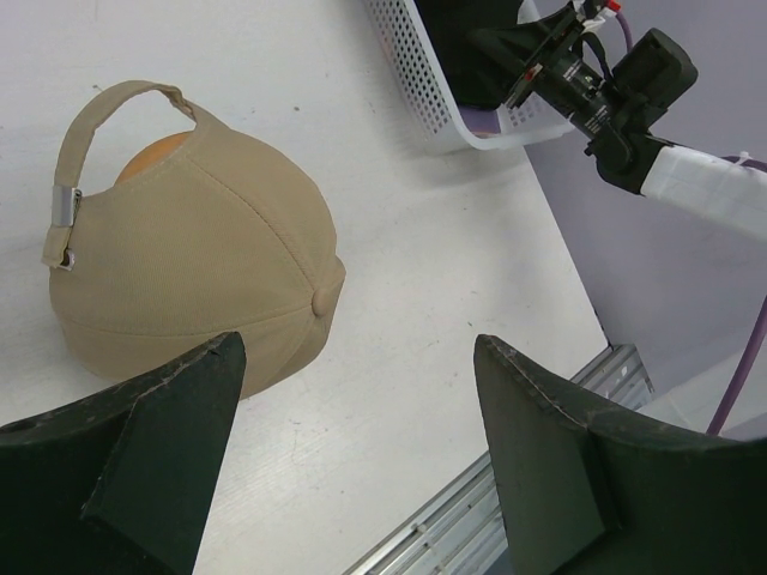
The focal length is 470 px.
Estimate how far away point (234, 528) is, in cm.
42.5
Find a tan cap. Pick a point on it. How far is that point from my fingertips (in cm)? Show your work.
Where the fingertips would meet: pixel (357, 345), depth ≈ 14.9 cm
Tan cap: pixel (209, 244), depth ≈ 23.4 cm
Forward = object depth - fingertip depth = 23.4 - 14.9 = 8.5 cm
Right of the fingertips ≈ -7.7 cm
Down from the fingertips ≈ -4.0 cm
Straight-line distance = √(forward² + right² + down²) = √(8.5² + (-7.7)² + (-4.0)²) = 12.1 cm
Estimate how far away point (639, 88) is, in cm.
49.0
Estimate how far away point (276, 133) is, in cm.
53.6
